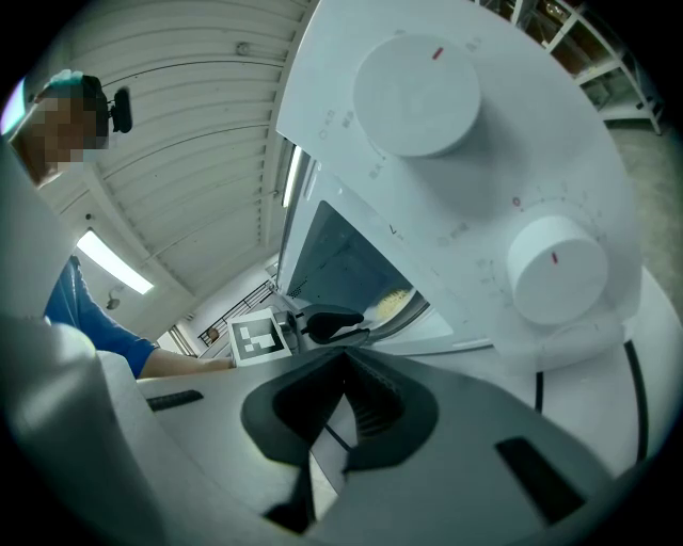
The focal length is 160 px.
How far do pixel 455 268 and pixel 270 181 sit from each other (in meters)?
2.639

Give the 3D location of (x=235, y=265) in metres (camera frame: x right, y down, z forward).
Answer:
(-2.261, -0.091, 3.010)

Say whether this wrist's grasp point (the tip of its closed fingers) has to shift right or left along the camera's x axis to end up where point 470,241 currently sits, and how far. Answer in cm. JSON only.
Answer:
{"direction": "right", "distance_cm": 5.7}

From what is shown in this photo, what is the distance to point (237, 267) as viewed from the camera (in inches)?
118.61

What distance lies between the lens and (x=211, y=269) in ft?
8.536

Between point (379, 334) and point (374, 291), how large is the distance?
23.1cm

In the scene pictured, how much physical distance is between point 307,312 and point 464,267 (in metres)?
0.220

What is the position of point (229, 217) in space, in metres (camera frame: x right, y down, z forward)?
(-1.765, -0.818, 2.145)

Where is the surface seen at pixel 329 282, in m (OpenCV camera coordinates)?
(-0.036, 0.033, 0.410)

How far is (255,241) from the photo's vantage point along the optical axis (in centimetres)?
323.2

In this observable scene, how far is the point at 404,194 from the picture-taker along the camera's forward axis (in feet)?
0.197

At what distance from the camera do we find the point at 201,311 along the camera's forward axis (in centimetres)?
389.4

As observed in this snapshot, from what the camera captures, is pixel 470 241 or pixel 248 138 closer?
pixel 470 241

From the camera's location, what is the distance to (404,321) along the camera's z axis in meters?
0.199

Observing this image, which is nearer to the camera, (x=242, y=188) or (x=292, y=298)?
(x=292, y=298)

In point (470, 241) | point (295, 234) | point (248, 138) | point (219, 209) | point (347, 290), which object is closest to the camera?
point (470, 241)

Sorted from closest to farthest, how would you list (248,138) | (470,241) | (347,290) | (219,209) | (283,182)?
1. (470,241)
2. (347,290)
3. (248,138)
4. (219,209)
5. (283,182)

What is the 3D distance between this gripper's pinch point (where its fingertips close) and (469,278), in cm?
9.2

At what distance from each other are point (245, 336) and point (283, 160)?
2616mm

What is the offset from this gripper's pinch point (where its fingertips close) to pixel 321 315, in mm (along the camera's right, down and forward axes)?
(-26, 17, 134)

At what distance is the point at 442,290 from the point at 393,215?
0.075 m

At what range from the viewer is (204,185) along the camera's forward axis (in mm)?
1407

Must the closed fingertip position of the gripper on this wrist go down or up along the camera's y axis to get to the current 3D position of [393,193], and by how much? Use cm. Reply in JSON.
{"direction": "up", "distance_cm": 8.5}

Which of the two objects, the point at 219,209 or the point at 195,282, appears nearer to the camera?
the point at 219,209

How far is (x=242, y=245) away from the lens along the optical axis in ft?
9.703

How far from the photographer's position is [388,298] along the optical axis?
0.286 m

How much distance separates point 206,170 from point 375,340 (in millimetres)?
2250
